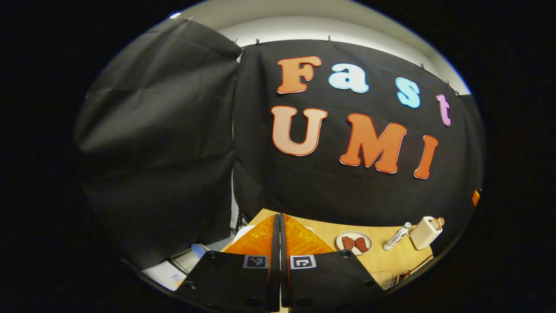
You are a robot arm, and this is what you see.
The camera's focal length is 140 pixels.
(1) Estimate the camera's range to the plate at (354, 242).
Solution: about 45.3 cm
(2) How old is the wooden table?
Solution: Can't tell from the photo.
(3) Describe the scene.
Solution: A fisheye view shows a gripper with orange fingers and black-and-white markers over a light wooden table. On the table are a plate with reddish-brown items and some pale objects near the right edge. Behind it, a black cloth backdrop carries colorful letters reading "Fast UMI".
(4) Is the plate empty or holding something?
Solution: Holding something.
(5) Compare the depth of point (221, 238) and point (252, 101). Which is farther?
Solution: point (221, 238)
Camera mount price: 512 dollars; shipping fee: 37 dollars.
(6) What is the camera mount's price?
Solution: The camera mount's price is 512 dollars.
(7) What's the camera depth reading for point (237, 168)?
Solution: about 96.4 cm
